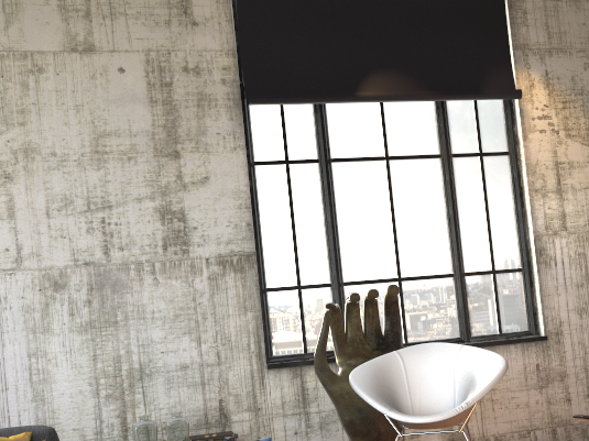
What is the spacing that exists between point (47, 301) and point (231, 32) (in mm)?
2612

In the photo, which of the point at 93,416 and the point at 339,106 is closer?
the point at 93,416

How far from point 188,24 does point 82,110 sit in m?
1.12

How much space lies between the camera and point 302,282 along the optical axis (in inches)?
313

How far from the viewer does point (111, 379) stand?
7286 mm

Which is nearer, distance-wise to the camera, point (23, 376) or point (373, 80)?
point (23, 376)

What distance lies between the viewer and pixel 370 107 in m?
8.37

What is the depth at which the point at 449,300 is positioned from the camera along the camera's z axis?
8.32 m

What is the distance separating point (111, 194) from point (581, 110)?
4.27m

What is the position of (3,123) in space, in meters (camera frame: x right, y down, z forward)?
(-2.17, -0.72, 7.34)

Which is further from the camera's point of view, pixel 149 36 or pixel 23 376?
pixel 149 36

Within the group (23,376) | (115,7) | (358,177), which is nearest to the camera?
(23,376)

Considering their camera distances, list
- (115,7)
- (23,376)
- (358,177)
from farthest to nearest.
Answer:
(358,177) → (115,7) → (23,376)

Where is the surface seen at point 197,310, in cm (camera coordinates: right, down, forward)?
(-75, 70, 756)

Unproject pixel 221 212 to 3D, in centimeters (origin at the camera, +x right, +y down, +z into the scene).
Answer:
(-57, -6, 773)

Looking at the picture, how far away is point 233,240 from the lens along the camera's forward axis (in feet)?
25.3

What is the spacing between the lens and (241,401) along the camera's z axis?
755 centimetres

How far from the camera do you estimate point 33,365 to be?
7136mm

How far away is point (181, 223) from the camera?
7621mm

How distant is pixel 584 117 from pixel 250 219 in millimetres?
3263

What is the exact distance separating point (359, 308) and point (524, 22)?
10.4ft

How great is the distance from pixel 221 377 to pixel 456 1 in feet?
12.6

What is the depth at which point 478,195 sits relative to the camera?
8.54m
